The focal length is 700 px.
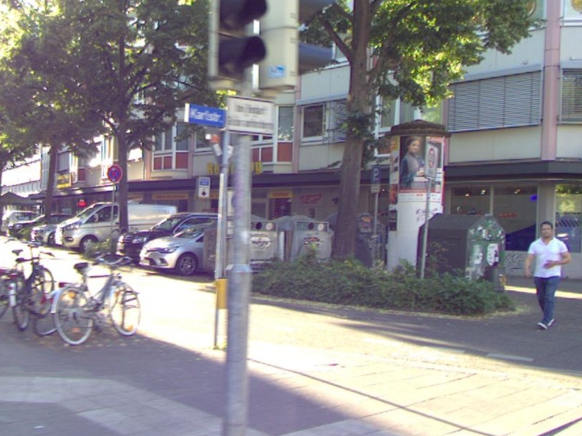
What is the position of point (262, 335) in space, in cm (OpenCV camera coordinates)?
(-39, 147, 921)

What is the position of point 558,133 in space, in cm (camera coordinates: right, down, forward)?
(809, -252, 2462)

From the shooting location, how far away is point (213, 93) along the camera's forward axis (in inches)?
1132

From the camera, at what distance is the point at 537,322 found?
1258cm

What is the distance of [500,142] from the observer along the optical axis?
25.7m

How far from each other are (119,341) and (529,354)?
4.96m

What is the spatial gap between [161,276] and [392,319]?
24.4 ft

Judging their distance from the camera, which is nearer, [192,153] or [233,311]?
[233,311]

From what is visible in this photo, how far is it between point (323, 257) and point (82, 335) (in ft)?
34.9

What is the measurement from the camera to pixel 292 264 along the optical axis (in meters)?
15.9

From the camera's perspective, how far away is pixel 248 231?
54.7 ft

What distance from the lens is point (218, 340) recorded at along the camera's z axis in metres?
8.36

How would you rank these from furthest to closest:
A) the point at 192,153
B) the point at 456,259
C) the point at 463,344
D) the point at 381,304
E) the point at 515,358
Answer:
the point at 192,153, the point at 456,259, the point at 381,304, the point at 463,344, the point at 515,358

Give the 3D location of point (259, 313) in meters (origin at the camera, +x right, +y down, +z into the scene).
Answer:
(-0.53, 1.47, 11.34)

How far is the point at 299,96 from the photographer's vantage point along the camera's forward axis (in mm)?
30597

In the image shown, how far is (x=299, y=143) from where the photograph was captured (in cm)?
3090

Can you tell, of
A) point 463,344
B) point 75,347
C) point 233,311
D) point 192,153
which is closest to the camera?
point 75,347

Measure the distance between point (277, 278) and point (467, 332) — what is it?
511 centimetres

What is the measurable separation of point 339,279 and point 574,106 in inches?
538

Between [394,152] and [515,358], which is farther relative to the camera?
[394,152]

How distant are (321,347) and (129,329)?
2.36m

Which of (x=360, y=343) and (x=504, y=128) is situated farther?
(x=504, y=128)

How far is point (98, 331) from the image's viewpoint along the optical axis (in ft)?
27.6
